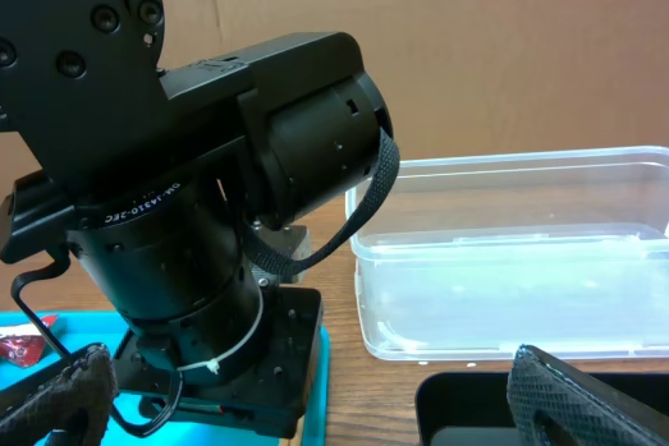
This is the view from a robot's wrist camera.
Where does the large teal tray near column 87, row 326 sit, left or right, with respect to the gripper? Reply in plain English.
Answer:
Easy: left.
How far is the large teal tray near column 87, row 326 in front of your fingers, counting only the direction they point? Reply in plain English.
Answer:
Close to 244 mm.
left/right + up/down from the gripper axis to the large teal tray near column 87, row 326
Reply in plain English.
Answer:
Move 216 mm to the left and 193 mm down.
